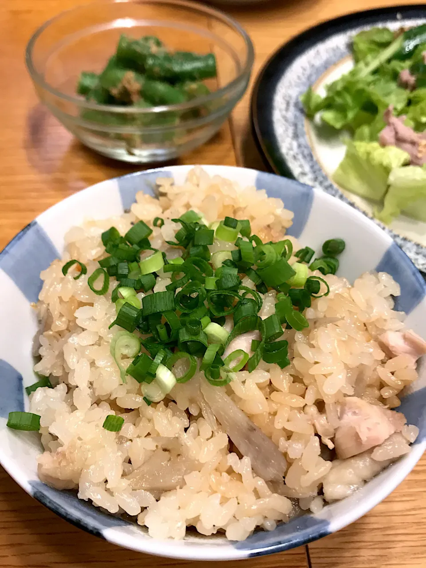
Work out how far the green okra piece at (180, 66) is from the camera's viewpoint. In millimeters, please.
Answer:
283 mm
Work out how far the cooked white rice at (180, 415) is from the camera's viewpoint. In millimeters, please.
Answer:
178 mm
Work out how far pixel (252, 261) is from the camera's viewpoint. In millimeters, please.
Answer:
197 mm
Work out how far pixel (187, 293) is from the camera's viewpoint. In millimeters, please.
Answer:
186 mm
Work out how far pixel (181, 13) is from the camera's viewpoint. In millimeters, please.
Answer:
309 mm
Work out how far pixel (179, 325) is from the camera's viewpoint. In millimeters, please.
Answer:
180 mm
